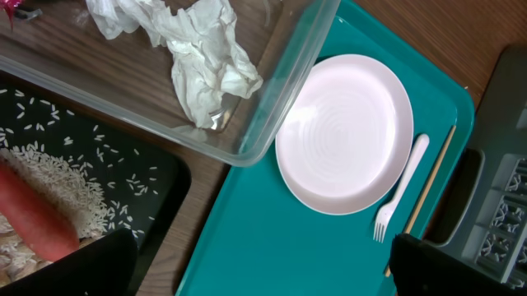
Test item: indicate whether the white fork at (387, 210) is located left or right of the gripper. Right, I think.
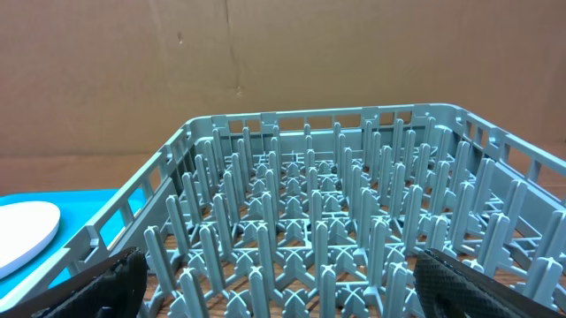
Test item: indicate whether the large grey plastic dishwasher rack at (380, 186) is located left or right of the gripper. Right, I think.
